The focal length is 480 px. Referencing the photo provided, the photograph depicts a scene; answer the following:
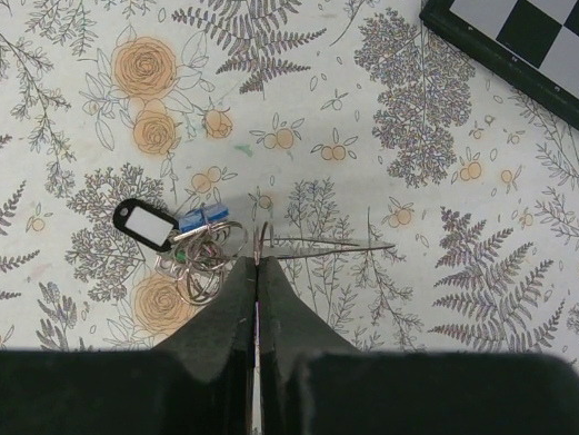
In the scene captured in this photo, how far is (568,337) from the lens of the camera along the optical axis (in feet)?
1.140

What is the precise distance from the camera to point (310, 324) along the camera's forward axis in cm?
9.3

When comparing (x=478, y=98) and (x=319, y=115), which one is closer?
(x=319, y=115)

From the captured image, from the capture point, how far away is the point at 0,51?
27.8 centimetres

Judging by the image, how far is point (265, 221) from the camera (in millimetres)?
308

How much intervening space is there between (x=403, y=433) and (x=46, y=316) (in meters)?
0.300

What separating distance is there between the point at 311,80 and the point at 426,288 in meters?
0.158

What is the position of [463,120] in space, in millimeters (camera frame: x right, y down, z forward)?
(118, -66, 334)

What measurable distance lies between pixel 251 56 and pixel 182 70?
0.045 m

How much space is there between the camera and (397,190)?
0.325m

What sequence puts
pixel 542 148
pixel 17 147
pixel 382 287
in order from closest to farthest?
1. pixel 17 147
2. pixel 382 287
3. pixel 542 148

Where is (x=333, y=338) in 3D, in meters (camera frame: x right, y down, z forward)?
(0.008, 0.021, 0.085)

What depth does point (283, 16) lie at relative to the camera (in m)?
0.311

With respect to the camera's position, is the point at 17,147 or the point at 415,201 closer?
the point at 17,147

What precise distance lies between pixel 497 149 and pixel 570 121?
0.164 feet

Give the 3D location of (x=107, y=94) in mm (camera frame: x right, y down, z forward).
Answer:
(-113, -77, 290)

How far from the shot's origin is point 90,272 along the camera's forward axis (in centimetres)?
28.8

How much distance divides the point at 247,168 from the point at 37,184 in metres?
0.129

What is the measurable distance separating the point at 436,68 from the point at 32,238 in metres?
0.283

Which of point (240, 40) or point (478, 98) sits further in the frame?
point (478, 98)

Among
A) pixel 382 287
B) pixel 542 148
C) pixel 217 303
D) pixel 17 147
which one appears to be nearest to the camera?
pixel 217 303

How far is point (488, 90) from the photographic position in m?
0.337

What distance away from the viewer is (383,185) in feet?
1.060
